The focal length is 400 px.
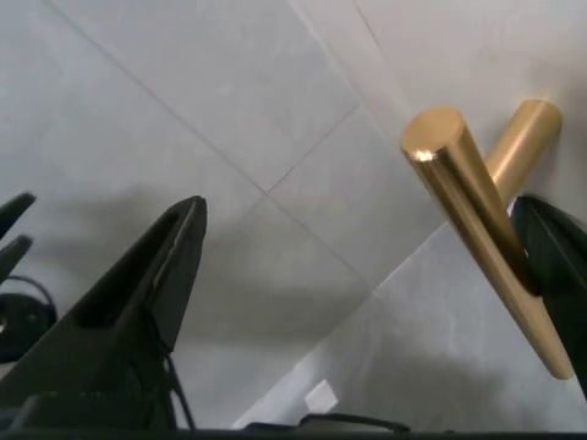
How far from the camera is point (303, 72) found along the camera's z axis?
54.4 centimetres

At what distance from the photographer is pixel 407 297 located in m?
0.84

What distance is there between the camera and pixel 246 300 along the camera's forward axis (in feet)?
2.56

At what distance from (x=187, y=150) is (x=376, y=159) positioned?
0.30m

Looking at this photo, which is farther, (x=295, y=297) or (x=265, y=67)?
(x=295, y=297)

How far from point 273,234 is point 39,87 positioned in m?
0.39

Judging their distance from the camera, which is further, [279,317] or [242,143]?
[279,317]

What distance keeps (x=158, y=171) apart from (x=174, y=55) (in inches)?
6.51

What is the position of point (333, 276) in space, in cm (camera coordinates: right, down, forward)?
(8.3, 11.6, 81.1)

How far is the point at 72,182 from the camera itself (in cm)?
57.3

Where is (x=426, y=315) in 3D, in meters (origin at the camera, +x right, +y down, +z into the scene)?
(0.272, 0.196, 0.792)

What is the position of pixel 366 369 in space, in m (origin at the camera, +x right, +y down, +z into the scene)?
(0.155, 0.318, 0.833)

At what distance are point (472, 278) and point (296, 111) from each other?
48.0 centimetres

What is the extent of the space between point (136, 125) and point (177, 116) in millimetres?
54

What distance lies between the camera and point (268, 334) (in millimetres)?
855

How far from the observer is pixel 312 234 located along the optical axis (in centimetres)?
73.5

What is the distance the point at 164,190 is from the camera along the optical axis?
0.61 m

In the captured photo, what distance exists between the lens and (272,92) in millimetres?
557

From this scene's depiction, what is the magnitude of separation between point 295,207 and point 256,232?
0.08 meters

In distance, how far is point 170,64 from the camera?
0.51 metres

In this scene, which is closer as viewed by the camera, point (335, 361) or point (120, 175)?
point (120, 175)
